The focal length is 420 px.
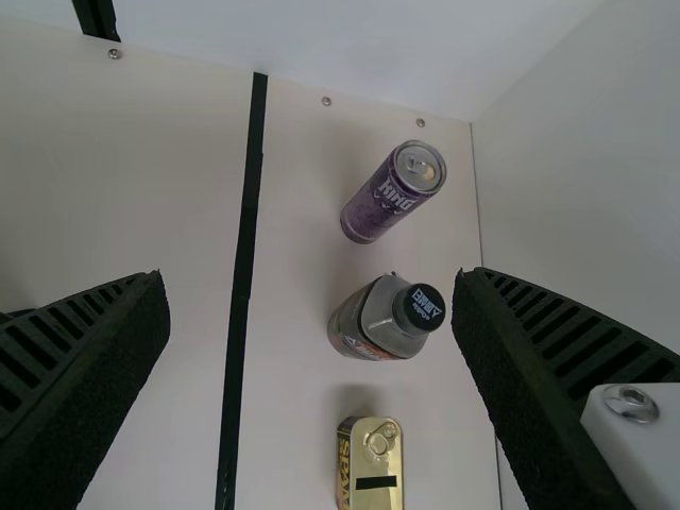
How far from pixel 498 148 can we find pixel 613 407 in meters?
0.551

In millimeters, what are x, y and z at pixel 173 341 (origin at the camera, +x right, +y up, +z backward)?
(-166, -87, -414)

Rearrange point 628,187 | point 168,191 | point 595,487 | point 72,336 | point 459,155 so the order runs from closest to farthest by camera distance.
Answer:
point 595,487
point 72,336
point 628,187
point 168,191
point 459,155

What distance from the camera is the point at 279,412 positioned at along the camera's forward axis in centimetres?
42.7

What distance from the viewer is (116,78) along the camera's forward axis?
472 millimetres

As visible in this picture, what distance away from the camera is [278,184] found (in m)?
0.499

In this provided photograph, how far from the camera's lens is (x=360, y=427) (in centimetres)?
40.4

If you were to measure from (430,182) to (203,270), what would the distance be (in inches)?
9.87

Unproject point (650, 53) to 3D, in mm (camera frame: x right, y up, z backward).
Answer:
(277, 179, -369)

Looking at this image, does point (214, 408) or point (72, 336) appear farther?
point (214, 408)

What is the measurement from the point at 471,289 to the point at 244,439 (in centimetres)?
37.5

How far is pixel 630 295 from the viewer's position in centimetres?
36.5

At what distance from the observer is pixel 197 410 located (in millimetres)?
404

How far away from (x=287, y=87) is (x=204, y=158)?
0.499 ft

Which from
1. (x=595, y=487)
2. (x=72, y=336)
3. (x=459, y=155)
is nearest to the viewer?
(x=595, y=487)

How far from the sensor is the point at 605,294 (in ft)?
1.273

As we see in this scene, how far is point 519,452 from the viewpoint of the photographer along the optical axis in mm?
76

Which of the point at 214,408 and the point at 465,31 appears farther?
the point at 465,31

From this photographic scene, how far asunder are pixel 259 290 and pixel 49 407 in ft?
1.288

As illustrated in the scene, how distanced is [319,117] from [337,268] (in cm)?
20.3

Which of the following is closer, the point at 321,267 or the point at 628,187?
the point at 628,187

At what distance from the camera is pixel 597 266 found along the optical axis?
39.9 centimetres

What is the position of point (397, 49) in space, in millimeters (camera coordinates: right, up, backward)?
(68, 245, -496)
